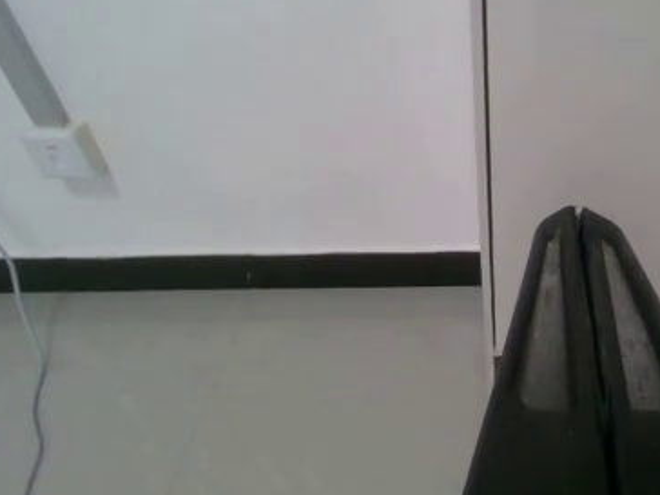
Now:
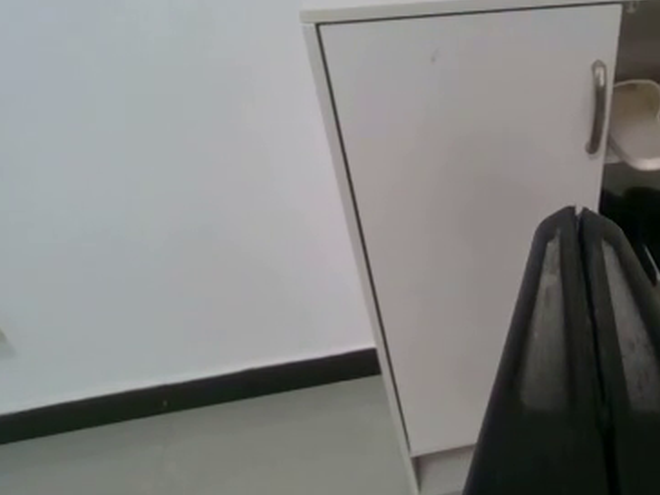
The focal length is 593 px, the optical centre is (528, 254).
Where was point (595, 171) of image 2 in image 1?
out of view
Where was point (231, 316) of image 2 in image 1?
[326, 186]
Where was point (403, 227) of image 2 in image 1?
[542, 5]
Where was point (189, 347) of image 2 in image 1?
[279, 215]
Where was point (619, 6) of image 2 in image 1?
out of view
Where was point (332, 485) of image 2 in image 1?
[403, 387]
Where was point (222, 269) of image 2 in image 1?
[324, 125]
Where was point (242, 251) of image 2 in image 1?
[347, 106]
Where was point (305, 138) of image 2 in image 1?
out of view
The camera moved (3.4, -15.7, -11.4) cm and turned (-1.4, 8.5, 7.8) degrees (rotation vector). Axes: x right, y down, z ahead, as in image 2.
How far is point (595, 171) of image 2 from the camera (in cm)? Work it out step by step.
In image 1: out of view, so can't triangulate
Depth by eye ~ 54.3 cm
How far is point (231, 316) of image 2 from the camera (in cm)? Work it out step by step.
In image 1: (326, 186)
Lens distortion: small
Without the rotation = (326, 186) rotated by (1.4, -8.5, -7.8) degrees = (212, 203)
Shift in y = 203 - 316 = -113 px
Pixels from centre = 203 - 254 = -51 px
Depth = (focal length * move down - pixels from centre * move ahead) / shift = (593 * (-15.7) - (-51) * (-11.4)) / (-113) = (-9310.1 - 581.4) / (-113) = -9891.5 / (-113) = 87.5 cm
